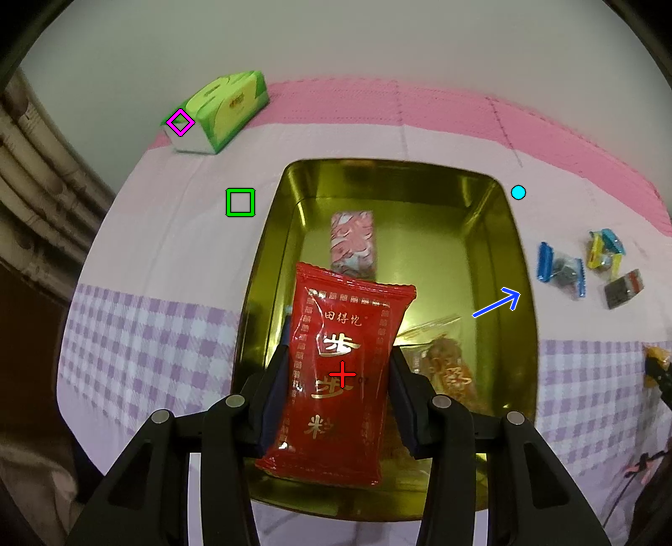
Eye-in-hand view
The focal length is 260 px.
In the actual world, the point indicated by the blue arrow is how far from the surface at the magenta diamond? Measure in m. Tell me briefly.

The distance is about 0.393 m.

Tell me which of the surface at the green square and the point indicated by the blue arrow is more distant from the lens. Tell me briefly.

The surface at the green square.

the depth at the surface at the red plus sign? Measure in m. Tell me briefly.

0.110 m, roughly.

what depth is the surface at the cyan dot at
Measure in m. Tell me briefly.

Approximately 0.219 m.

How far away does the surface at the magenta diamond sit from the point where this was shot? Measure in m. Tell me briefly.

Roughly 0.233 m.

